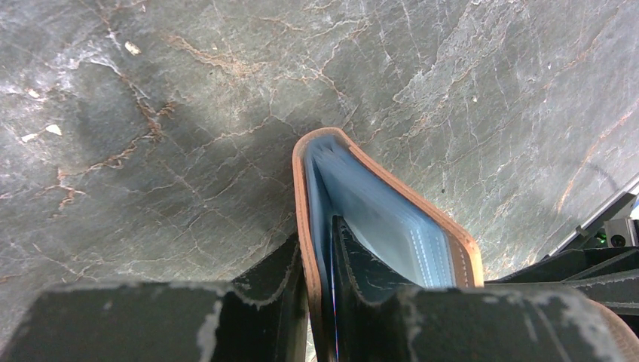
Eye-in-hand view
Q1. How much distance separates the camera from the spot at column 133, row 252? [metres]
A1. 0.115

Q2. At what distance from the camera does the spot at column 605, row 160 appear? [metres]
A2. 0.328

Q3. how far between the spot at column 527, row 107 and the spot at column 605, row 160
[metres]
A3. 0.193

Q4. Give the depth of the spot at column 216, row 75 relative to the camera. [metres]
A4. 0.107

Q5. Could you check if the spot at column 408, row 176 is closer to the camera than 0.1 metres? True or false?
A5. False

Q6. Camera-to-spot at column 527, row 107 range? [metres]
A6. 0.213

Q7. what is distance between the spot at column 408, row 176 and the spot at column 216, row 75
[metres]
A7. 0.112

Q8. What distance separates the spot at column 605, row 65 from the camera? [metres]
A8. 0.248

